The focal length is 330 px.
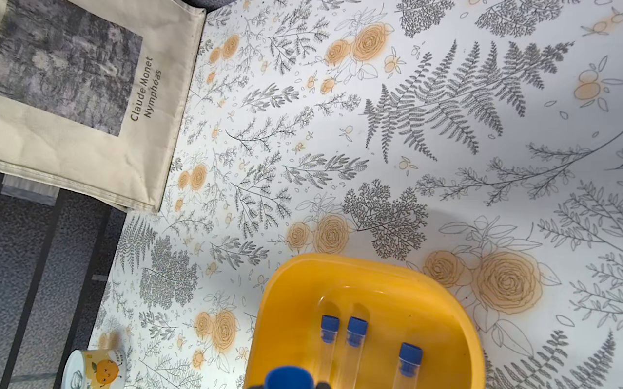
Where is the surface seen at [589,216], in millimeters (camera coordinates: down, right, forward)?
(14, 172, 220)

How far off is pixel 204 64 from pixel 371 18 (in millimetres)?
321

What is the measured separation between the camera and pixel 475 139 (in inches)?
10.74

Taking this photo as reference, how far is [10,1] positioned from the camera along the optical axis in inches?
16.61

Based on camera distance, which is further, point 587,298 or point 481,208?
point 481,208

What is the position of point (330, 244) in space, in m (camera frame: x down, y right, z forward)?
(0.047, 0.018, 0.322)

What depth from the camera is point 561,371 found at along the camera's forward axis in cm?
20.5

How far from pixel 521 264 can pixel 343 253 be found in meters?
0.136

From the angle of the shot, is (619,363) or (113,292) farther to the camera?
(113,292)

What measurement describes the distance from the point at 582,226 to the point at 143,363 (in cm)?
52.0

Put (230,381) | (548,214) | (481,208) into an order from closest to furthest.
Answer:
(548,214) → (481,208) → (230,381)

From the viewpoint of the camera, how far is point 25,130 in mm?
437

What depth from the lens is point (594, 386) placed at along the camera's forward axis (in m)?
0.195

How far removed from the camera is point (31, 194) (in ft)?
1.767

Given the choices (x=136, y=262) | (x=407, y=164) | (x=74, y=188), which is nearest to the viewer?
(x=407, y=164)

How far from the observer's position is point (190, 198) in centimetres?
48.5

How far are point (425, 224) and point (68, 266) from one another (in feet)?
2.139

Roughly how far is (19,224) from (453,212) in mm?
675

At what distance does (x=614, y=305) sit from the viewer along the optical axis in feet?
0.662

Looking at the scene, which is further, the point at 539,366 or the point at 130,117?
the point at 130,117

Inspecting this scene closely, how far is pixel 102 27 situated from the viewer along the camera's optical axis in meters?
0.498

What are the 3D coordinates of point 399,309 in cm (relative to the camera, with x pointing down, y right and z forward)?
(8.6, 6.9, 26.2)

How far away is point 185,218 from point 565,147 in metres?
0.438
